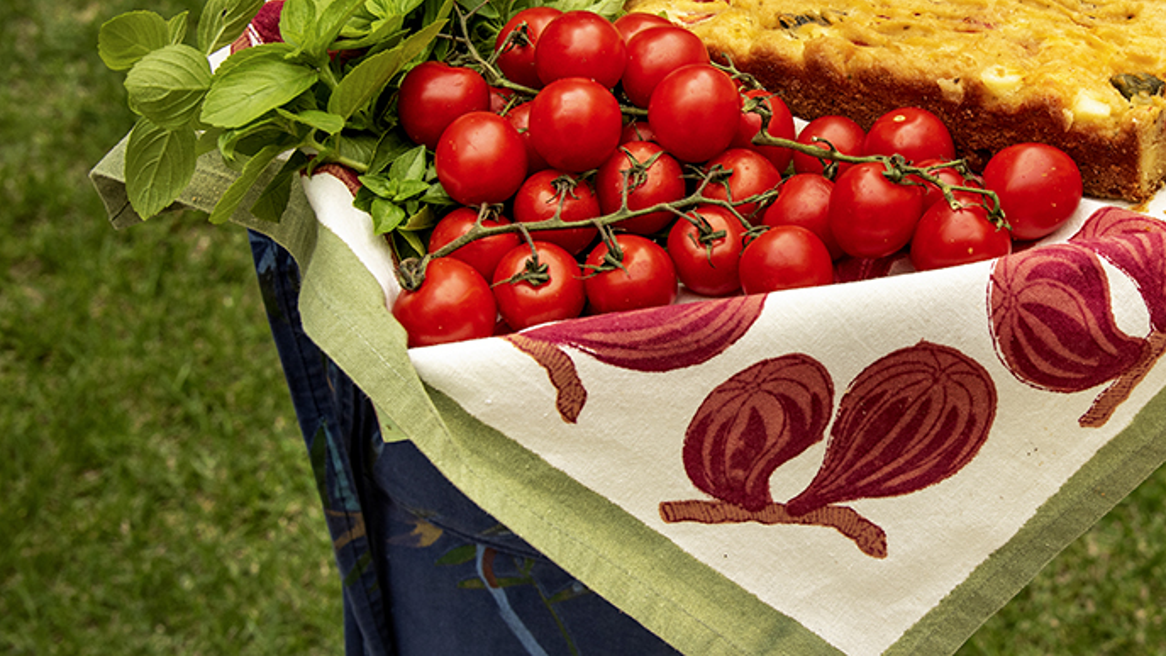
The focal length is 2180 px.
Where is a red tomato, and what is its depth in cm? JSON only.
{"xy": [1034, 187], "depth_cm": 80.4}
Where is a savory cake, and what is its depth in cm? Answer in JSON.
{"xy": [975, 19], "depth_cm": 91.1}
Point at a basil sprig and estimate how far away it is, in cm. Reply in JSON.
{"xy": [368, 36], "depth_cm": 78.6}
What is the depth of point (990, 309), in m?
0.724
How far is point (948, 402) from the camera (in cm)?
73.6
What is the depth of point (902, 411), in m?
0.735
